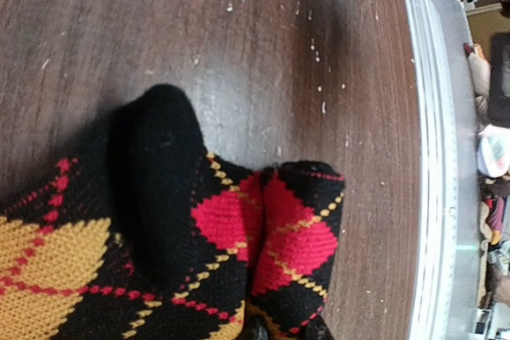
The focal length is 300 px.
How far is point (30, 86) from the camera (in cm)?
5.2
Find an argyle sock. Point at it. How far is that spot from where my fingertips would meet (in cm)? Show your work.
Where the fingertips would meet: at (284, 329), depth ≈ 9.3 cm
Argyle sock: at (304, 195), depth ≈ 8.4 cm
Ahead = object depth − fingertip depth = 8.4 − 9.3 = -0.9 cm
Right of the fingertips ≈ 0.5 cm
Down from the fingertips ≈ -4.7 cm
Total distance = √(ahead² + right² + down²) = √((-0.9)² + 0.5² + (-4.7)²) = 4.8 cm
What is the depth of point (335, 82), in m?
0.141
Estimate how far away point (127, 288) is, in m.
0.062
